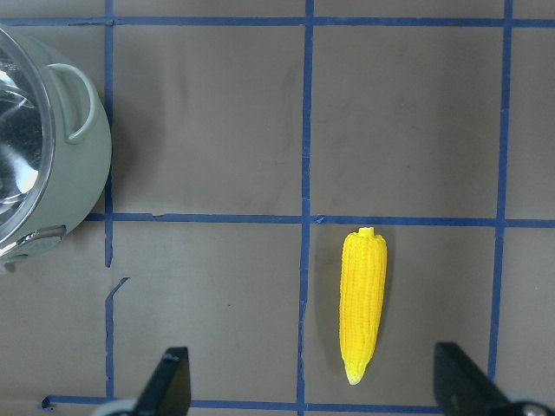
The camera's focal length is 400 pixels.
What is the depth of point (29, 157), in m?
0.45
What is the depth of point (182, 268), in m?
0.50
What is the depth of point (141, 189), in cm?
49.7
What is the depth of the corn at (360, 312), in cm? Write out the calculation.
Real span ≈ 18.7 cm
Endpoints: (356, 383), (366, 228)
Span in the image = √((366 - 356)² + (383 - 228)²) = 155 px
Depth = focal length · real span / span in the image = 400 · 18.7 / 155 = 48.3 cm
